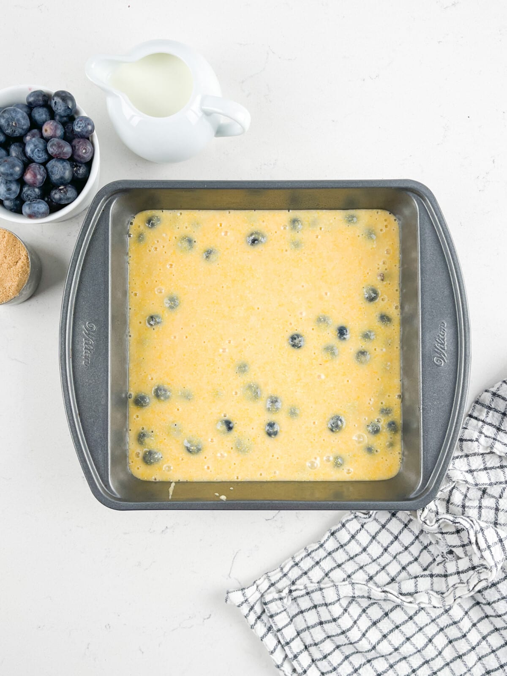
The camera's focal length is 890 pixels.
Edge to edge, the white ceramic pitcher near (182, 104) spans 0.08 metres.
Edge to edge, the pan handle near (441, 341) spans 0.03 metres.
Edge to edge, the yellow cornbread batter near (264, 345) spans 0.19 metres.
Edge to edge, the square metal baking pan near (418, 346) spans 0.27 metres.
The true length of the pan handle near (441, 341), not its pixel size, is 0.20 metres.
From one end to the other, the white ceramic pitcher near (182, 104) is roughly 0.11 metres.
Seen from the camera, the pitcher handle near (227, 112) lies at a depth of 0.56 metres.
